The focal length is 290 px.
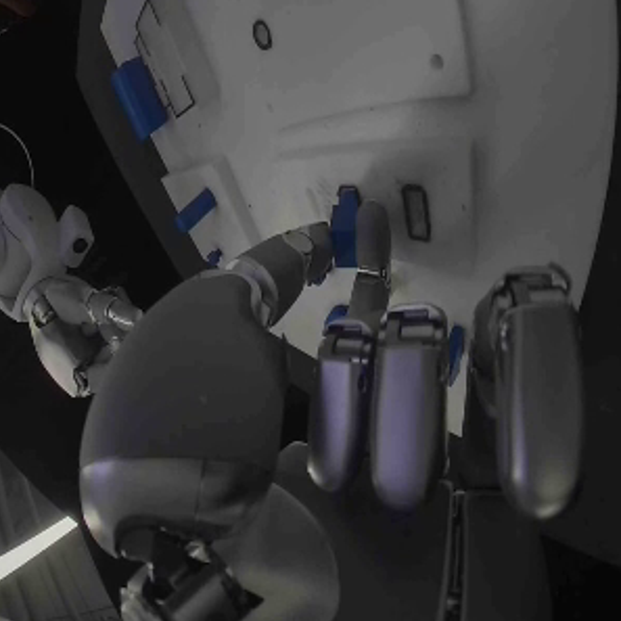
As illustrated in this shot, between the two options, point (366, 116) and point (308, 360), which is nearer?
point (366, 116)

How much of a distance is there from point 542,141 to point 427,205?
2.07 inches

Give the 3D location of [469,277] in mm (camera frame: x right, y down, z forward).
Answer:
(81, -13, 130)

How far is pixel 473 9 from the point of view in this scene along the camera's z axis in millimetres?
61

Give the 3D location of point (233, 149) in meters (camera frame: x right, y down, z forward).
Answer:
(-0.059, -0.097, 0.193)

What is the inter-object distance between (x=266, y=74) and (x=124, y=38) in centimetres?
21.0

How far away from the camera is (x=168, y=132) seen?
0.796 ft

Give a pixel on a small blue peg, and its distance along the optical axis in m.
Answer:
[348, 224], 0.125 m

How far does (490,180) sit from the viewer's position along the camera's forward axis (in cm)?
9.4

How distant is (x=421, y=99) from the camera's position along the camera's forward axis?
86mm

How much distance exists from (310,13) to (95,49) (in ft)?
1.324

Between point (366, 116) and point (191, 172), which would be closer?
point (366, 116)

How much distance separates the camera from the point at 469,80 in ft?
0.240

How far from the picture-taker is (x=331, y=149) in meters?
0.133

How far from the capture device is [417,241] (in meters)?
0.128

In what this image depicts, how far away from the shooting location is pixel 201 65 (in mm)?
147

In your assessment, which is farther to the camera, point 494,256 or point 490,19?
point 494,256

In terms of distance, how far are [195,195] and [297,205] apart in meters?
0.141
